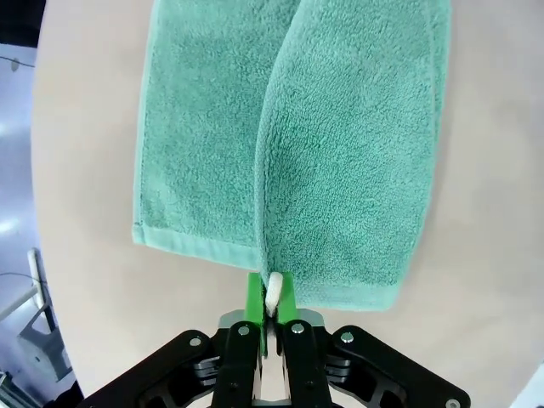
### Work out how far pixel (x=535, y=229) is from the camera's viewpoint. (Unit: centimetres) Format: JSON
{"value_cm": 19.5}

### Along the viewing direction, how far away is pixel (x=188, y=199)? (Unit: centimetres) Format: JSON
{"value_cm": 22.6}

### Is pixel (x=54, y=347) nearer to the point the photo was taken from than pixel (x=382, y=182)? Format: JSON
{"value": false}

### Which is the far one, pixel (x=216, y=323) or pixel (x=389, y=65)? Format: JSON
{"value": "pixel (x=216, y=323)"}

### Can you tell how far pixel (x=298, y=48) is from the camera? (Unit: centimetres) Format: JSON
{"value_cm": 18.2}

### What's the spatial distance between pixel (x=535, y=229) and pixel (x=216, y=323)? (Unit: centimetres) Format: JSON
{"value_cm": 29.6}

